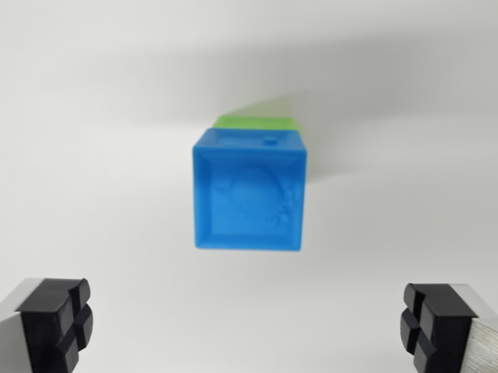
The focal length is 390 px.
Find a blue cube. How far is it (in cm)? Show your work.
Pixel: (250, 171)
Opposite edges: (195, 187), (304, 191)
Span in the image = sqrt((304 - 195)^2 + (191 - 187)^2) = 109 px
Physical span: about 5.3 cm
Distance = focal length * physical span / span in the image = 390 * 5.3 / 109 = 19.0 cm
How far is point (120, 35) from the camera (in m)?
0.27
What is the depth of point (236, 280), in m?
0.32
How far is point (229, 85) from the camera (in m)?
0.28
